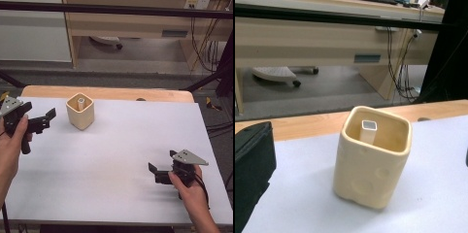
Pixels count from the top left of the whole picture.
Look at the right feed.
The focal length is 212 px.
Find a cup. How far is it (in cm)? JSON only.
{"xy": [372, 157], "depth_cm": 23.3}
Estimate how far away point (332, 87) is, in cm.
192.7
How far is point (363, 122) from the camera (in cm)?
29.1
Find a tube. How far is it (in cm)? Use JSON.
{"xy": [367, 131], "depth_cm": 28.3}
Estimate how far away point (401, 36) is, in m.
1.543
